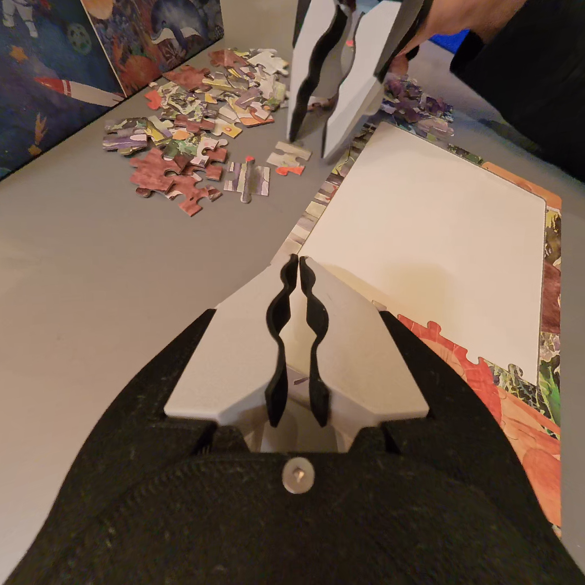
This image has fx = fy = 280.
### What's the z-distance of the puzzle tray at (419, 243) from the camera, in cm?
about 22.0 centimetres

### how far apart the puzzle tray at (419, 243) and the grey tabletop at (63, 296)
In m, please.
about 0.245 metres

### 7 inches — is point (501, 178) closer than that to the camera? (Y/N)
N

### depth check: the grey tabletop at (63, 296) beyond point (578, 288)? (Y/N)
N

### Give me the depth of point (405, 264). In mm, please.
about 209 millimetres

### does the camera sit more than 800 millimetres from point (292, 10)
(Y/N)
N

